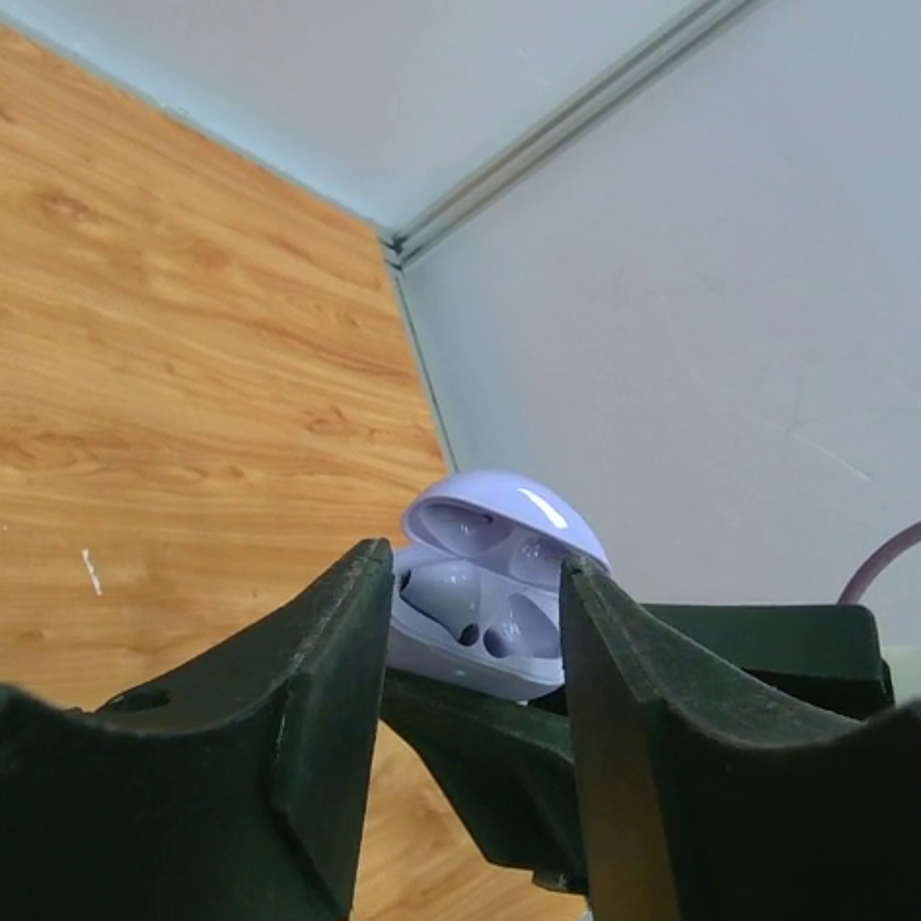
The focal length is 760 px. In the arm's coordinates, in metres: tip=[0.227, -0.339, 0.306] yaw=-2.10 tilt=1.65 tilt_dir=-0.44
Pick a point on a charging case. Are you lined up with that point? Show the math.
Charging case: at (474, 618)
Where the gripper would land if lowered vertically: (442, 583)
Error right in the picture ≈ 0.009 m
Error up in the picture ≈ -0.003 m
Picture right, in the arm's axes = (cos(yaw), sin(yaw)) = (cos(-2.10), sin(-2.10)) = (-0.505, -0.863)
Picture up, in the arm's axes = (-sin(yaw), cos(yaw)) = (0.863, -0.505)
Move = error right * picture right + error up * picture up = 0.009 * (-0.505, -0.863) + (-0.003) * (0.863, -0.505) = (-0.007, -0.006) m
Goal = tip + move = (0.227, -0.339) + (-0.007, -0.006) = (0.220, -0.345) m
Distance to move = sqrt((-0.007)^2 + (-0.006)^2) = 0.009 m
Lined up (within 0.02 m)? 0.009 < 0.02, so yes
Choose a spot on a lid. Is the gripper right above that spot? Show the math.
Lid: at (499, 520)
Where the gripper would land if lowered vertically: (442, 583)
Error right in the picture ≈ 0.002 m
Error up in the picture ≈ 0.012 m
Picture right, in the arm's axes = (cos(yaw), sin(yaw)) = (cos(-2.10), sin(-2.10)) = (-0.505, -0.863)
Picture up, in the arm's axes = (-sin(yaw), cos(yaw)) = (0.863, -0.505)
Move = error right * picture right + error up * picture up = 0.002 * (-0.505, -0.863) + 0.012 * (0.863, -0.505) = (0.009, -0.008) m
Goal = tip + move = (0.227, -0.339) + (0.009, -0.008) = (0.236, -0.347) m
Distance to move = sqrt(0.009^2 + (-0.008)^2) = 0.012 m
Lined up (within 0.02 m)? 0.012 < 0.02, so yes
